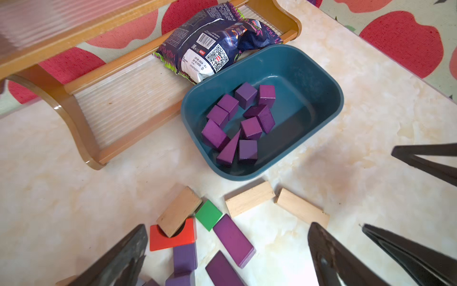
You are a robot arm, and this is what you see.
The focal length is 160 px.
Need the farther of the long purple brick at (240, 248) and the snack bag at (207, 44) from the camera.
The snack bag is farther.
